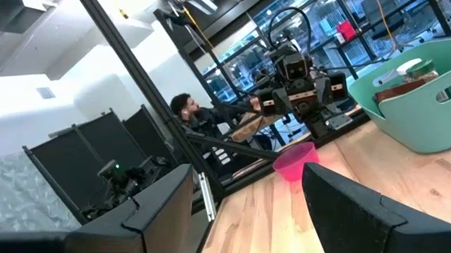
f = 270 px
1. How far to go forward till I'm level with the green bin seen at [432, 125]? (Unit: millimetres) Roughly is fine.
Around 288 mm
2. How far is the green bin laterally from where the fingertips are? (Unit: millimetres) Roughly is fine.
Right by 305 mm
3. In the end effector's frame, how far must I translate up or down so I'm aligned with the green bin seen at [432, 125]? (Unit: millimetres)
Down by 76 mm
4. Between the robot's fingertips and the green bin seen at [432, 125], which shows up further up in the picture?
The green bin seen at [432, 125]
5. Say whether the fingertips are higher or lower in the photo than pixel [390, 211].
Higher
